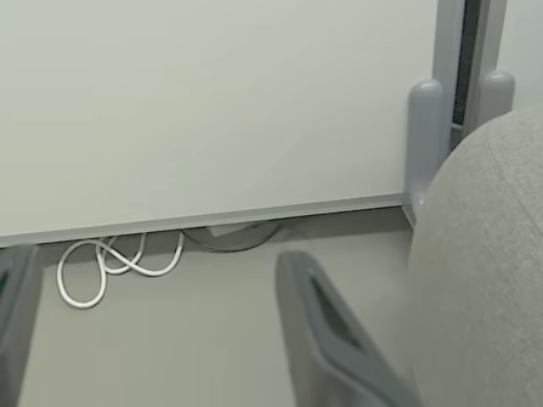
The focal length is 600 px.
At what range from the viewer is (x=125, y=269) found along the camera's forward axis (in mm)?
882

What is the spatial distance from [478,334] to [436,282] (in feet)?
0.276

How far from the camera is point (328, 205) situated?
865mm

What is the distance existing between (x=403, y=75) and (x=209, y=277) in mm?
373

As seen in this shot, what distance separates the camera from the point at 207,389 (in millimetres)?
696

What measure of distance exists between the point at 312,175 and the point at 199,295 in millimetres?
229

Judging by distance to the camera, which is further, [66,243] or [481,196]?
[66,243]

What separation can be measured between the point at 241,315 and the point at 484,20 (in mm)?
459

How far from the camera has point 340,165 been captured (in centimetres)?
82.9

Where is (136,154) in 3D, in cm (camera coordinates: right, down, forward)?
(-18.2, -6.6, 78.9)

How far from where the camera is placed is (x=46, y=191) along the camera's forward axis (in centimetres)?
80.6

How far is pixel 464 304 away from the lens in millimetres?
411

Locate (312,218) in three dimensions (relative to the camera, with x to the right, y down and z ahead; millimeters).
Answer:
(62, 24, 959)

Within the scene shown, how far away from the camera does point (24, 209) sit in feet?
2.690

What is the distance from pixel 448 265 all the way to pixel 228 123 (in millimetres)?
403

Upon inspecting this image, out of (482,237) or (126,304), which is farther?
(126,304)

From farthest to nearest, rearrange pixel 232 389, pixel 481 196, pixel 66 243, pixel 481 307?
pixel 66 243
pixel 232 389
pixel 481 196
pixel 481 307

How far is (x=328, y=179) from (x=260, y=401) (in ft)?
1.038

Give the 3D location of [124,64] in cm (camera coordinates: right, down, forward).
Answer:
(-18.0, -17.0, 71.6)

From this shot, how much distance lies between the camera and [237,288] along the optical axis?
0.838 meters

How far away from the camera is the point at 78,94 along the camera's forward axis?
0.731 m

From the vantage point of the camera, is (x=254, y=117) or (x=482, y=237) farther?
(x=254, y=117)

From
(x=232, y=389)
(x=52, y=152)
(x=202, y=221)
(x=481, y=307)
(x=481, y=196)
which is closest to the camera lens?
(x=481, y=307)
